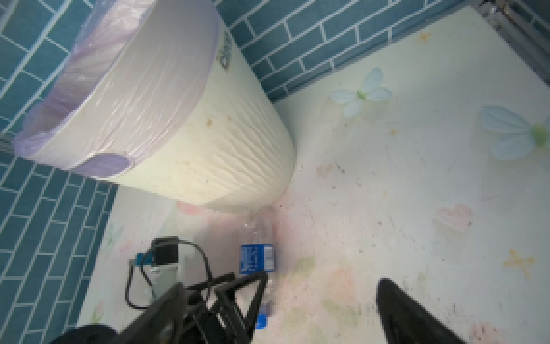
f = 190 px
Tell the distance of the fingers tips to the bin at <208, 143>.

0.174 metres away.

